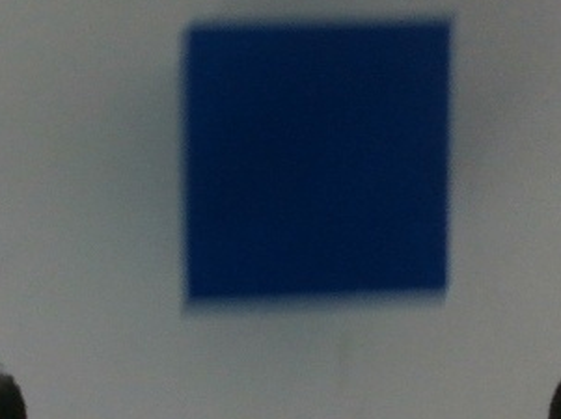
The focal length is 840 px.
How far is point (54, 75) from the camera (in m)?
0.20
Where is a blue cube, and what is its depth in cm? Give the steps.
Position in the image: (321, 164)
Endpoints: (185, 162), (448, 162)
Span in the image = 448 - 185 = 263 px
Physical span ≈ 4.9 cm
Distance = focal length * physical span / span in the image = 840 * 4.9 / 263 = 15.7 cm
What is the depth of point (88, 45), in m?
0.20
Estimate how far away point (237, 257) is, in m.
0.15
